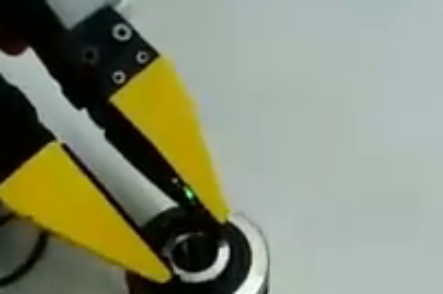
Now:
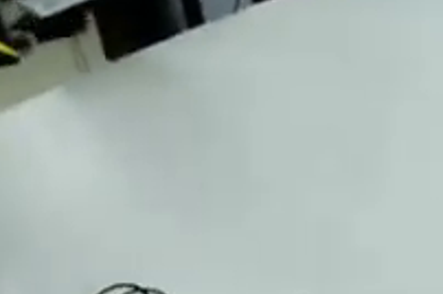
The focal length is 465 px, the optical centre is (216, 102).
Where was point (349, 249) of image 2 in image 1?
[321, 138]
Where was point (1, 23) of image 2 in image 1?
out of view
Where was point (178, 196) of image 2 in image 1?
hidden
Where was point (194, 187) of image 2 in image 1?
hidden
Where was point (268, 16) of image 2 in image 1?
out of view
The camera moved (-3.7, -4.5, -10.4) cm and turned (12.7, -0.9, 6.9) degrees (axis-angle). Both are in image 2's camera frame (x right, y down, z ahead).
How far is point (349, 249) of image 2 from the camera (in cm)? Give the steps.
Match in image 1: (321, 138)
Lens distortion: too large to triangulate
Depth by eye ≈ 28.5 cm
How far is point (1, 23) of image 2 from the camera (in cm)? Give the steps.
Match in image 1: out of view, so can't triangulate
Depth by eye ≈ 376.7 cm
